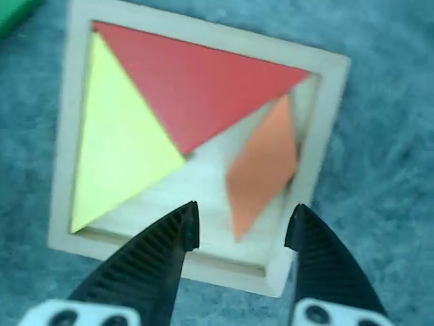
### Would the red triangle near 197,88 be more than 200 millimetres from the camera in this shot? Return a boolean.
false

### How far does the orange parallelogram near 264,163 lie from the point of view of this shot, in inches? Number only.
5.9

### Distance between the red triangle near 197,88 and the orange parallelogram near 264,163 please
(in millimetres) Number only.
47

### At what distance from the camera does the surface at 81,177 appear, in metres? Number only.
0.151

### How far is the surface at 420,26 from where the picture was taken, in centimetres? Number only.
13.8

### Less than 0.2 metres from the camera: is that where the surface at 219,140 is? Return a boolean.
true

